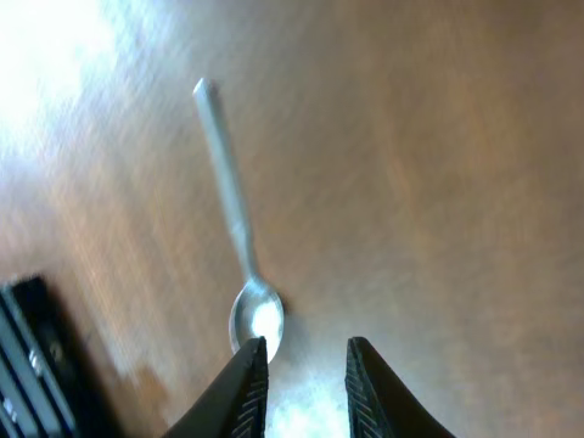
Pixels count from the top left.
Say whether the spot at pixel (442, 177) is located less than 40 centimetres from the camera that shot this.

Yes.

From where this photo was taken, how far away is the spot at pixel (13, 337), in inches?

Estimated at 9.4 inches.

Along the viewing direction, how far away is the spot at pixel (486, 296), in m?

I'd say 0.171 metres.

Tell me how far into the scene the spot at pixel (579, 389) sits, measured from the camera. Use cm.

That's 16.8 centimetres.

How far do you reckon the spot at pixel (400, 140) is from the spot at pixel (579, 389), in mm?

About 137 millimetres, straight-line.

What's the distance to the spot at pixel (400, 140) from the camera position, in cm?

I'd estimate 16.6 centimetres.

